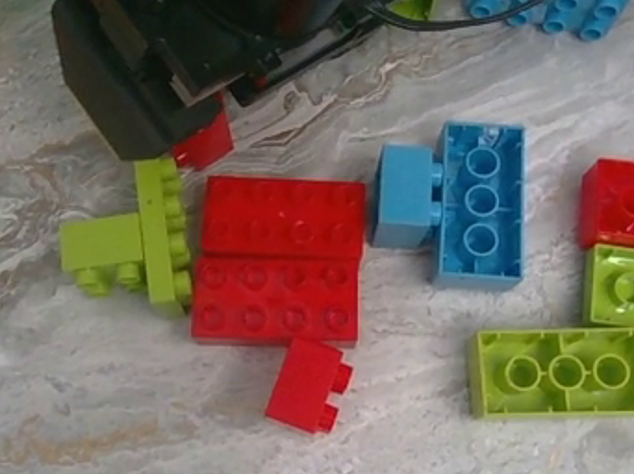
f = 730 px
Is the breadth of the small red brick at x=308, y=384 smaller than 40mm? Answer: yes
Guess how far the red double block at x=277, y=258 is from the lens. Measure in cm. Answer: That's 28.5cm.
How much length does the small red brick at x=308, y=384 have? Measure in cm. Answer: I'd guess 3.2cm.
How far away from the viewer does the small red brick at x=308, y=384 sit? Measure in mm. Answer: That's 260mm.
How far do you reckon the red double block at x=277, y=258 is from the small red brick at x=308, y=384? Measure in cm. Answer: 5.3cm
